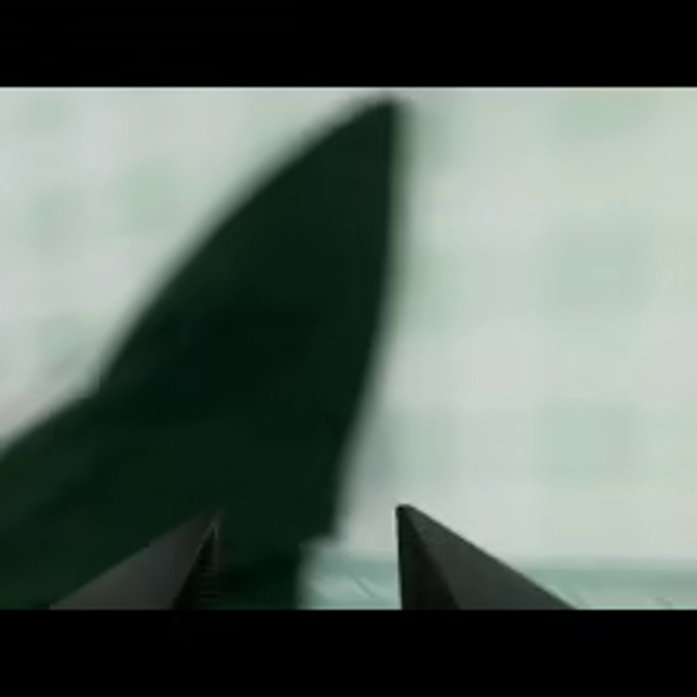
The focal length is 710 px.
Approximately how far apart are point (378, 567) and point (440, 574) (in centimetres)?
23.0

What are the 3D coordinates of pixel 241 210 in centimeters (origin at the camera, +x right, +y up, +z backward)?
(-3.3, 9.6, -38.6)

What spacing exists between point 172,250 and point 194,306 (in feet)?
0.12

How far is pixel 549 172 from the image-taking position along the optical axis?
0.31 m

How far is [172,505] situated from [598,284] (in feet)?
0.84

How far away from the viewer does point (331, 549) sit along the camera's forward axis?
0.39 meters

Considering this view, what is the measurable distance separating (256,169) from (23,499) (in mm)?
250

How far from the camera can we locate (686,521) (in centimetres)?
30.6

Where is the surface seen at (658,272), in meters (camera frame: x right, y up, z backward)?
(0.148, 0.048, -0.298)

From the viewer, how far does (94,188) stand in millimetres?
434

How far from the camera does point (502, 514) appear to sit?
0.34 metres

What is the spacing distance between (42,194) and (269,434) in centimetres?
21.7

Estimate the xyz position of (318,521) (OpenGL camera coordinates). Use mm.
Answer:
(9, -73, -390)

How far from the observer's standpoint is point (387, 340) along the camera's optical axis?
35.9cm

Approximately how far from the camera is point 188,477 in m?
0.41

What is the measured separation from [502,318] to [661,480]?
97mm

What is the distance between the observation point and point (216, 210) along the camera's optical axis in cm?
39.6

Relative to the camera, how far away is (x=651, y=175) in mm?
295
